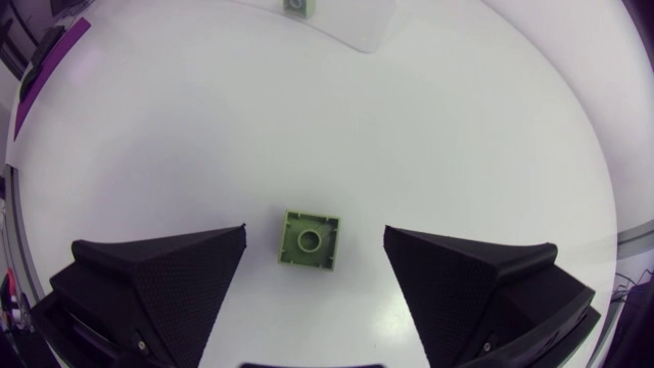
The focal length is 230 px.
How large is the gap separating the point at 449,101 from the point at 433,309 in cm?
19.5

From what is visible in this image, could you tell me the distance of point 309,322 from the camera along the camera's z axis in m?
0.13

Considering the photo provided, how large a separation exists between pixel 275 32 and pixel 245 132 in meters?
0.12

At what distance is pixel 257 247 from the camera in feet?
0.47

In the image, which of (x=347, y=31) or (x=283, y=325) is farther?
(x=347, y=31)

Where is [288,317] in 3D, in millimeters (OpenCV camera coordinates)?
(-19, 95, 131)

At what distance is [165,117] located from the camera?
17.2 centimetres

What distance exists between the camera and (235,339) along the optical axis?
0.12 metres

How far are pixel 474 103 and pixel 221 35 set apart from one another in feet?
0.92

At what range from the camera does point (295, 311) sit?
133mm

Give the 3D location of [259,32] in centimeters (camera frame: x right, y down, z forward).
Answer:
(-6.2, -14.8, 20.8)

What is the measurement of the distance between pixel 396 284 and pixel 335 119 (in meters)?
0.13

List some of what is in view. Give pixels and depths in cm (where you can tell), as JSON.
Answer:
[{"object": "container", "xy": [373, 25], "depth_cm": 22.0}, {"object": "dark green brick", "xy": [297, 5]}, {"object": "single round stud", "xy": [310, 238]}]

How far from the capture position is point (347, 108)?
0.595 feet

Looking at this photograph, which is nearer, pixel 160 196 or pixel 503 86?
pixel 160 196

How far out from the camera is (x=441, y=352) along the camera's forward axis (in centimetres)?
5.1

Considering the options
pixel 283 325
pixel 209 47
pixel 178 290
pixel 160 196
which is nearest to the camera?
pixel 178 290

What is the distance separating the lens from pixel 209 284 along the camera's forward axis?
0.07 metres
